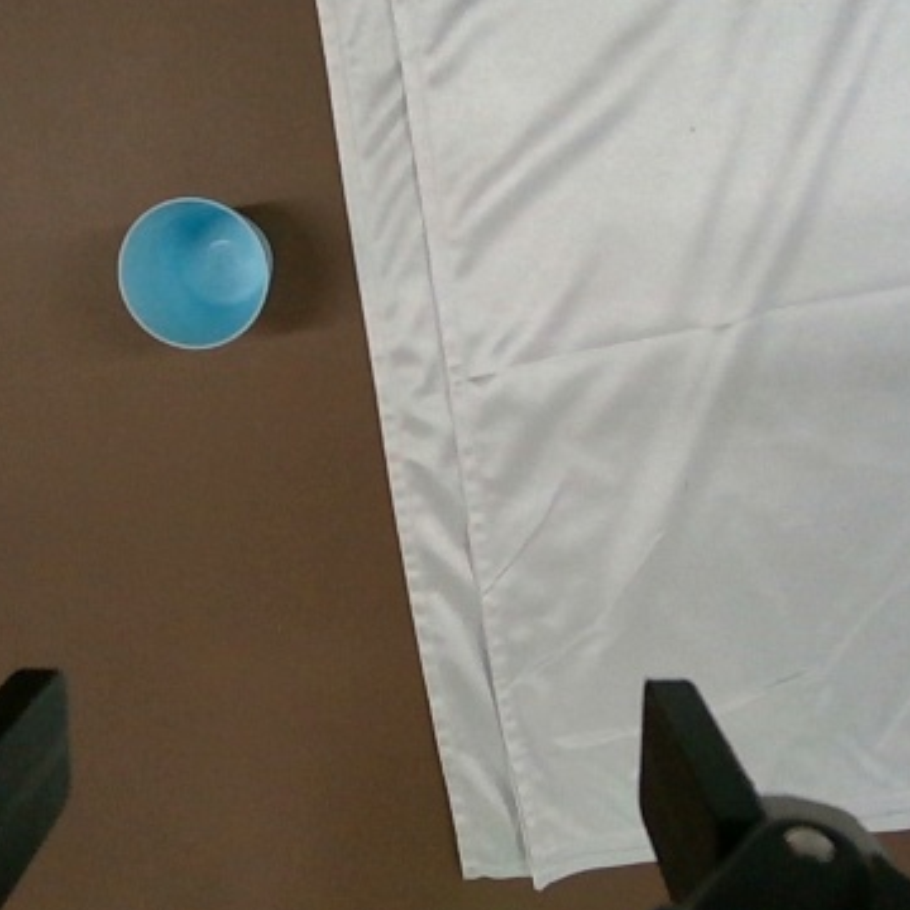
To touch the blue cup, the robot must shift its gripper 0.12 m left, 0.08 m up and 0.42 m forward.
